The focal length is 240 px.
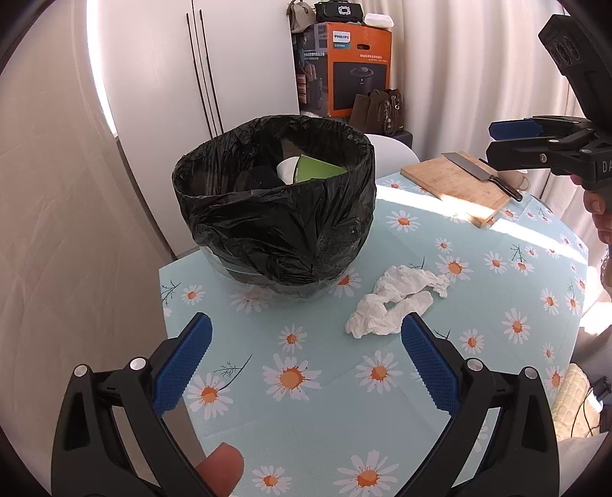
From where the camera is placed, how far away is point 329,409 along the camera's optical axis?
216mm

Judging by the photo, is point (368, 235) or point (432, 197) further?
point (432, 197)

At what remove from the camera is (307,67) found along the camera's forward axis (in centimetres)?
98.3

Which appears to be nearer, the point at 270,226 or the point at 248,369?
the point at 270,226

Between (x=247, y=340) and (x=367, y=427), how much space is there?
7.29 inches

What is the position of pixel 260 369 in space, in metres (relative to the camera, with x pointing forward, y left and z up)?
(0.255, 0.054, -0.147)

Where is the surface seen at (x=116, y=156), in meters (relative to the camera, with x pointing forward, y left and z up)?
(0.757, 0.867, 0.423)

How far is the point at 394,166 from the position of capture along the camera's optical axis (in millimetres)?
583

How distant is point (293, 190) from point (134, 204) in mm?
1085

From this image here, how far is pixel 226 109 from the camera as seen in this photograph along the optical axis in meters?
1.009

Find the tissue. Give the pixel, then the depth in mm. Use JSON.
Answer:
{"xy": [394, 302], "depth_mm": 294}

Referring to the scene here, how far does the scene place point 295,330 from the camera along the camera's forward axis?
0.292m

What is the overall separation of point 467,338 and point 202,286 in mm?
406

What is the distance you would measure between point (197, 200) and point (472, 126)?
3.889ft

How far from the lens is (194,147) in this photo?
105.2 centimetres

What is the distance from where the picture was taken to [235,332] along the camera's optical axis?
29.3 cm

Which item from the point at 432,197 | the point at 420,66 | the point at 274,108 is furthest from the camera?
the point at 274,108

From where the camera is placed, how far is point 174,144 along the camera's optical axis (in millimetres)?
983
